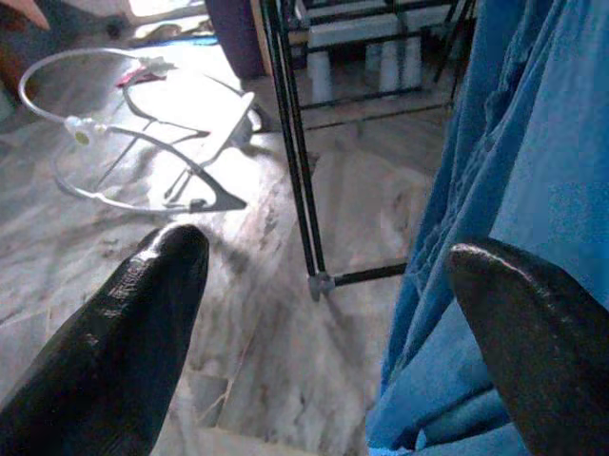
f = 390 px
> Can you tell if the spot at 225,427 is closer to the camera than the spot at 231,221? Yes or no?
yes
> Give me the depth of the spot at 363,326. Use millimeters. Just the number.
796
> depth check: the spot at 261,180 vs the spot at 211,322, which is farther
spot at 261,180
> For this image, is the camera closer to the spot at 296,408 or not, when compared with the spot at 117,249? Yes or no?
yes
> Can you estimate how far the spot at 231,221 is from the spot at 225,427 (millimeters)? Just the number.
504
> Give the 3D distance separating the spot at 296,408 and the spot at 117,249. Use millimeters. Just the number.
623
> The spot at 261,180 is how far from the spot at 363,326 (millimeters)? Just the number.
534
